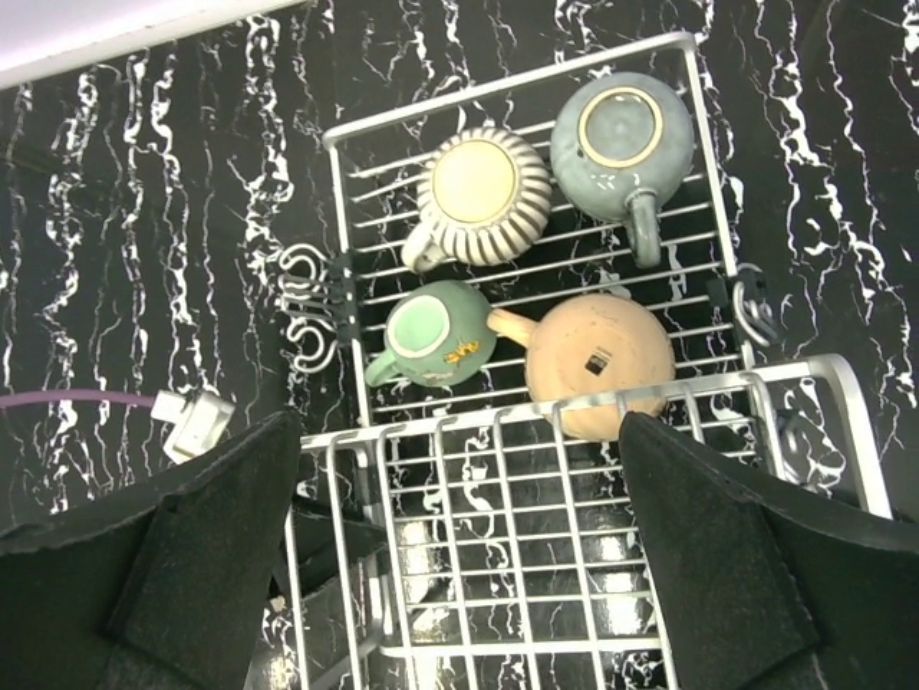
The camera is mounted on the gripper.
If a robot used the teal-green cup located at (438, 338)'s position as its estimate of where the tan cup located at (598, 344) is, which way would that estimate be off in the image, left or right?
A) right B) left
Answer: B
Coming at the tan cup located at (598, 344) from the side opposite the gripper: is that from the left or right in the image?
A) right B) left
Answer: A
